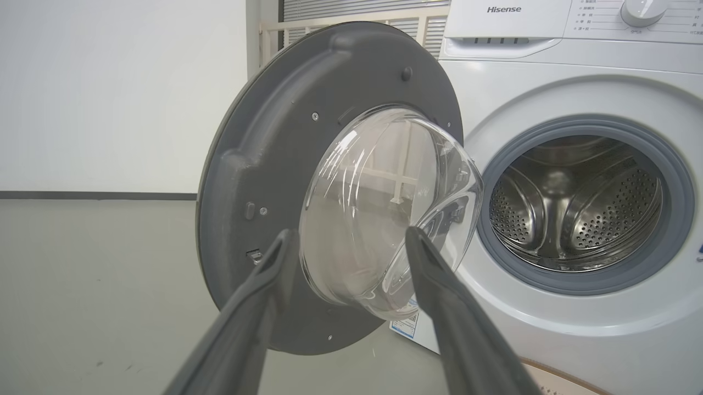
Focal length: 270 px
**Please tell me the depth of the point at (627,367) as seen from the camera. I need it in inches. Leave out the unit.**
19.0

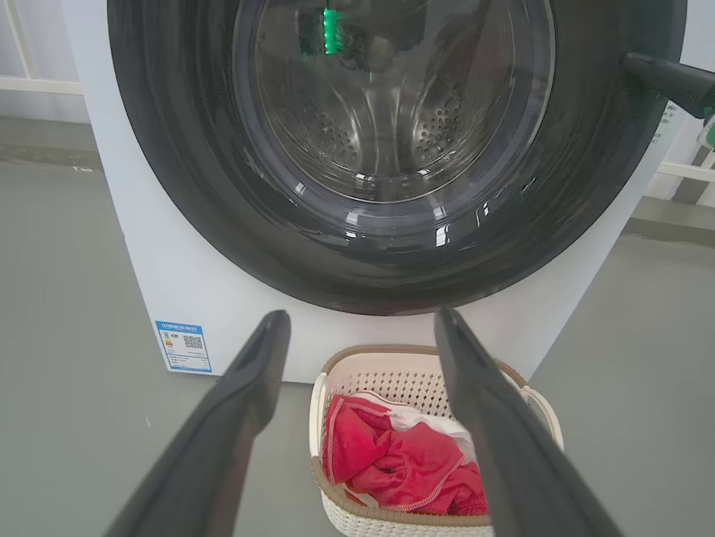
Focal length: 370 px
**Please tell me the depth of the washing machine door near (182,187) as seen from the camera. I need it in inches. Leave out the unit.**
14.9

